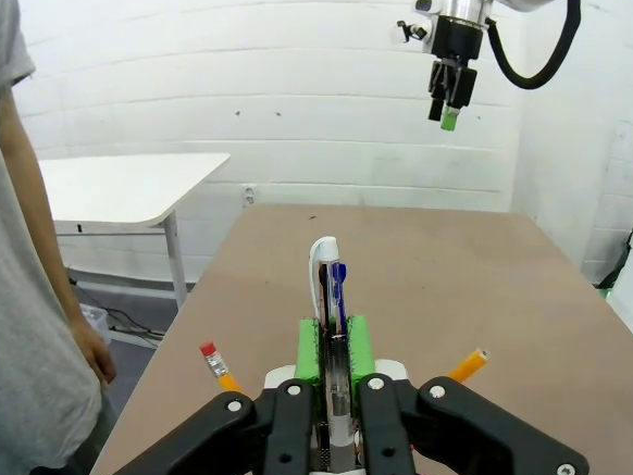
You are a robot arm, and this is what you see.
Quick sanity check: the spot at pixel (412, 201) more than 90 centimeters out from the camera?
yes
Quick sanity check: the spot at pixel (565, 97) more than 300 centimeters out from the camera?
no
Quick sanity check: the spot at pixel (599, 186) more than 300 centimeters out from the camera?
no
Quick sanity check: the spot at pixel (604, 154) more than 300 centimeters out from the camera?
no
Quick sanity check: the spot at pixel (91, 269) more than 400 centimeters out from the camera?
no
